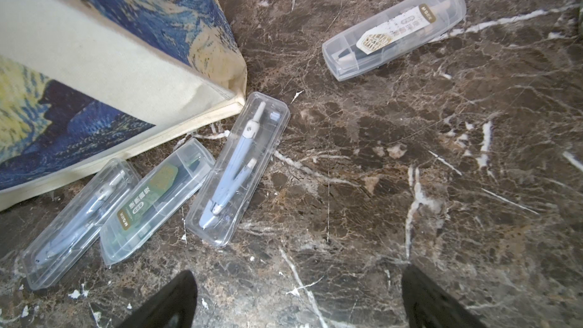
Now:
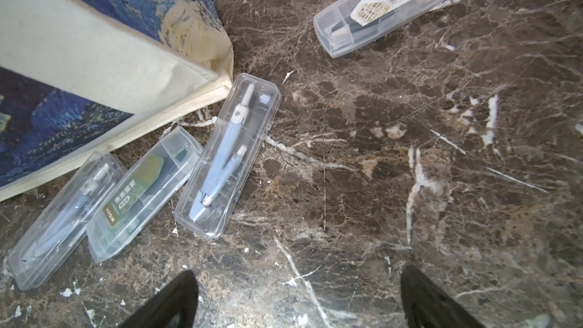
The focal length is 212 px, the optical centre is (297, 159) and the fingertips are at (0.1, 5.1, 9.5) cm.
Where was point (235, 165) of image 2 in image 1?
[245, 176]
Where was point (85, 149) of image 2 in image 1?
[104, 155]
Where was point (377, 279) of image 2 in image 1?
[377, 292]
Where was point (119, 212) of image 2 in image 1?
[132, 217]
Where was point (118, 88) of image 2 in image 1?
[147, 102]
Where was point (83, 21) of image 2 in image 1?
[131, 47]
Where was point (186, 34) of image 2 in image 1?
[209, 58]
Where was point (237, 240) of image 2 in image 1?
[243, 249]
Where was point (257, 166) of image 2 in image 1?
[265, 178]
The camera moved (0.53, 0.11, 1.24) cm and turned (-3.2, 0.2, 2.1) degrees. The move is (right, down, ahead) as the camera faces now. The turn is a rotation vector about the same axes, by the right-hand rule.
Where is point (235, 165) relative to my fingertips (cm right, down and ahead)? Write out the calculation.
Same point in image 1: (245, 176)
Lens distortion: small
With the camera's turn undone = (245, 176) rotated by (3.2, -0.2, -2.1) degrees = (245, 166)
Disparity in x = 245 − 235 = 10 px
Pixels from centre = 245 − 297 = -52 px
Depth = (focal length × move right − pixels from centre × move ahead) ÷ disparity = (212 × 0.53 − (-52) × 1.24) ÷ 10 = (112.36 − (-64.48)) ÷ 10 = 176.84 ÷ 10 = 17.7 cm
Right of the camera = (x − centre x) × depth ÷ focal length = (235 − 297) × 17.7 ÷ 212 = -5.2 cm
Down from the camera = (y − centre y) × depth ÷ focal length = (165 − 159) × 17.7 ÷ 212 = 0.5 cm
From the fingertips = (right, down, depth) − fingertips = (-5.2, 0.5, 17.7) − (0.1, 5.1, 9.5) = (-5.3, -4.6, 8.2) cm
Between the fingers? no
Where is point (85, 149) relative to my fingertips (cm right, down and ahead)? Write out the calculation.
Same point in image 1: (104, 155)
Lens distortion: small
With the camera's turn undone = (104, 155) rotated by (3.2, -0.2, -2.1) degrees = (102, 150)
Disparity in x = 102 − 85 = 17 px
Pixels from centre = 102 − 297 = -195 px
Depth = (focal length × move right − pixels from centre × move ahead) ÷ disparity = (212 × 0.53 − (-195) × 1.24) ÷ 17 = (112.36 − (-241.8)) ÷ 17 = 354.16 ÷ 17 = 20.8 cm
Right of the camera = (x − centre x) × depth ÷ focal length = (85 − 297) × 20.8 ÷ 212 = -20.8 cm
Down from the camera = (y − centre y) × depth ÷ focal length = (149 − 159) × 20.8 ÷ 212 = -1.0 cm
From the fingertips = (right, down, depth) − fingertips = (-20.8, -1.0, 20.8) − (0.1, 5.1, 9.5) = (-20.9, -6.1, 11.3) cm
Between the fingers? no
